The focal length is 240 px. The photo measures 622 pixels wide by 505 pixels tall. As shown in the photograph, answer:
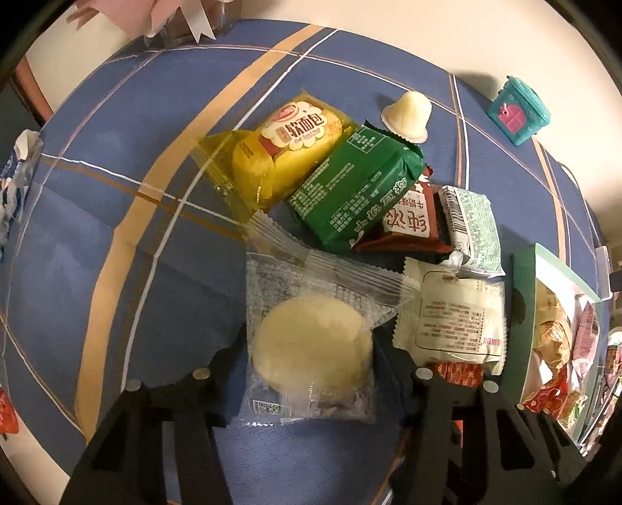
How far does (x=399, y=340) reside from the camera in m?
0.123

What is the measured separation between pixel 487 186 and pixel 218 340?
0.264m

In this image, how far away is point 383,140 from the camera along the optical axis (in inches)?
4.41

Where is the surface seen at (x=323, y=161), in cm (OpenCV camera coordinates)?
(0.8, -6.2, 13.0)

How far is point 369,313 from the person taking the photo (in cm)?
9.9

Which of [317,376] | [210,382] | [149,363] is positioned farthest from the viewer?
[149,363]

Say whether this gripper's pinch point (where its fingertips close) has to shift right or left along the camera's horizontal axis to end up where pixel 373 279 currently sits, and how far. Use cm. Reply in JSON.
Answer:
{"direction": "right", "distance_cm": 2.9}

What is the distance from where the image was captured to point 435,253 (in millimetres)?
140

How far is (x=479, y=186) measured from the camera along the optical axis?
0.176 meters

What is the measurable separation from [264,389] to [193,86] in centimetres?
27.2

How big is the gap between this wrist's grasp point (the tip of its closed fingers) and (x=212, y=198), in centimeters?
10.3

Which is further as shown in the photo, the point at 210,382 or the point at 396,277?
the point at 396,277

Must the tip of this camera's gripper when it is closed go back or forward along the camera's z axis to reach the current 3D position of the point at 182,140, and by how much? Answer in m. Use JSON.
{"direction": "forward", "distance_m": 0.023}

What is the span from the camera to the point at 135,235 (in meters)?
0.132

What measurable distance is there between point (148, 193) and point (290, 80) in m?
0.169

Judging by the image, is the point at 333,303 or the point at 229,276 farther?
the point at 229,276

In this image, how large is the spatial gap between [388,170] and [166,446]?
0.212 m

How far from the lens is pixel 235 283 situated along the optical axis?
5.24 inches

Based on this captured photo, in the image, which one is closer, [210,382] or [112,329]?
[210,382]

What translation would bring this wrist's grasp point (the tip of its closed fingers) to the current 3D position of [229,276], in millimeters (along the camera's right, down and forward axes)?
(-47, -29, 3)

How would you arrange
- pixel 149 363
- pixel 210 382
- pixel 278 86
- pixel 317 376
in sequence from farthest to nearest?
pixel 278 86
pixel 149 363
pixel 317 376
pixel 210 382

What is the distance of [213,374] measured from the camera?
0.073 metres

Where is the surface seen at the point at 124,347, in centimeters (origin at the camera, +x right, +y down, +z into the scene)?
(-12.0, 5.3, 11.4)

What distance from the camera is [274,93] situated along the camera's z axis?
0.574 ft

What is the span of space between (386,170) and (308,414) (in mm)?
121

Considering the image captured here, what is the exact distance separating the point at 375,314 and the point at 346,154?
0.283 ft

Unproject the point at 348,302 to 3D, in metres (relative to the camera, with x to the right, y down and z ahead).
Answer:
(0.016, 0.015, 0.099)
